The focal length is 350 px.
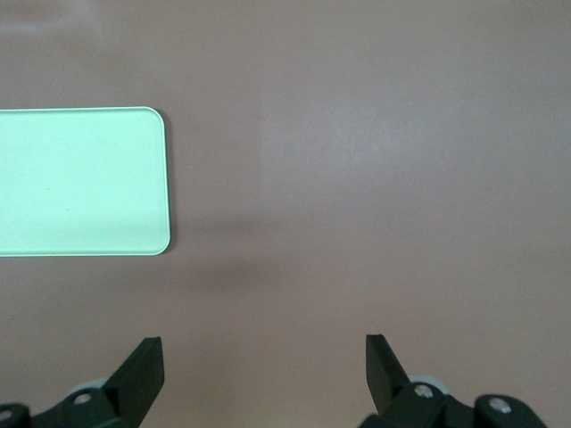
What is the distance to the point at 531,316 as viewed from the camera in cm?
63.9

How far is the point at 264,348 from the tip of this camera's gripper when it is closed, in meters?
0.54

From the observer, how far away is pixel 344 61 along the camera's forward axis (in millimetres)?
590

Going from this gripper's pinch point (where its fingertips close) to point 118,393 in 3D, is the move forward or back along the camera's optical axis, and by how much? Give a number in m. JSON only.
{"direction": "back", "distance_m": 0.051}

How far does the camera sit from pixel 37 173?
0.62 metres

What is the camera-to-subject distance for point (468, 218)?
61.9 centimetres

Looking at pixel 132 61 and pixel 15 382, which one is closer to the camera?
pixel 132 61

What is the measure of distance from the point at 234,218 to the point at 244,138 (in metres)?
0.14

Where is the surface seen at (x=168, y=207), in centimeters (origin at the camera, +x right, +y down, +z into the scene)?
(-21.8, -1.5, 62.8)

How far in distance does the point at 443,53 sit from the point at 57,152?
702 mm

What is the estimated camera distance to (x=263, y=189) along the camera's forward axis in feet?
2.05

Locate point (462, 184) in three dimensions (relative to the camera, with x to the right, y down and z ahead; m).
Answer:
(0.311, -0.056, 0.611)

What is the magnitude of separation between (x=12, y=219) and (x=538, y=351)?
1019 millimetres

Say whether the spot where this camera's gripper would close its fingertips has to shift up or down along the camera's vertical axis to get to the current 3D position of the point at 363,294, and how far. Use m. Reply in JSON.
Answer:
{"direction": "down", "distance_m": 0.088}

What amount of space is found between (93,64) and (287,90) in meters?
0.35

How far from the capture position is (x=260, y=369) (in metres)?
0.67

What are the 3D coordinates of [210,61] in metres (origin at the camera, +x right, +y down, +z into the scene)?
(-0.135, -0.267, 0.597)

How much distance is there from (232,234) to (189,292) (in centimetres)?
14.0

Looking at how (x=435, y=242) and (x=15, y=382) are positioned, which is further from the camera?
(x=15, y=382)

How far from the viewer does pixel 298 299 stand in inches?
25.52

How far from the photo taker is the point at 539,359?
65.0 cm

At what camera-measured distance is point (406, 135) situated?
23.75 inches

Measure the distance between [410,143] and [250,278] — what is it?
0.38m

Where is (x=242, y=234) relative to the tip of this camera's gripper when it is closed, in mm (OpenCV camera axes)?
(-73, -26, 471)
